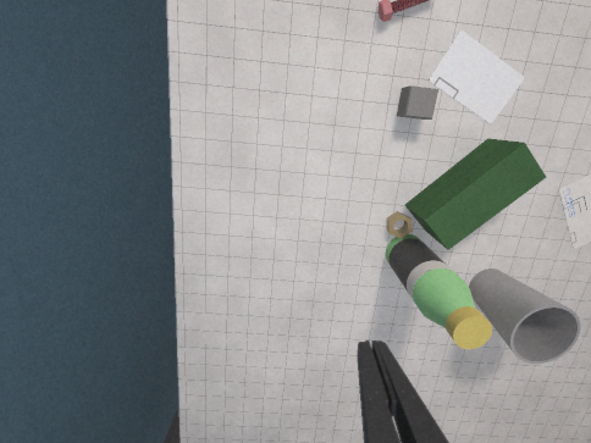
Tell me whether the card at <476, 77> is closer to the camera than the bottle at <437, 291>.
no
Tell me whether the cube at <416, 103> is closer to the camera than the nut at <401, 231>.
yes
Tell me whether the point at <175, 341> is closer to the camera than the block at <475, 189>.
no
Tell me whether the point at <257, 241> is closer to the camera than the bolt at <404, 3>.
no
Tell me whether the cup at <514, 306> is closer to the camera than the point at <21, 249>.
yes
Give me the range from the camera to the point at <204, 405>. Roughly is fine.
It's about 45 centimetres away.
